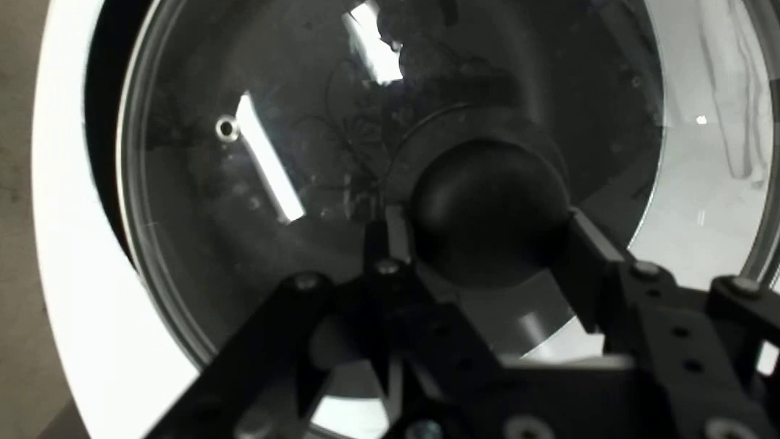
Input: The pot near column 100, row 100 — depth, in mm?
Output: Approximately 199 millimeters
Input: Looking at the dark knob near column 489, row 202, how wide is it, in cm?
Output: Approximately 4.2 centimeters
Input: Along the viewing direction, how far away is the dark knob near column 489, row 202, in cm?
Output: Approximately 15.2 centimeters
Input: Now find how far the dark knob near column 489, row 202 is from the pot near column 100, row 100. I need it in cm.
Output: Approximately 15.0 centimeters
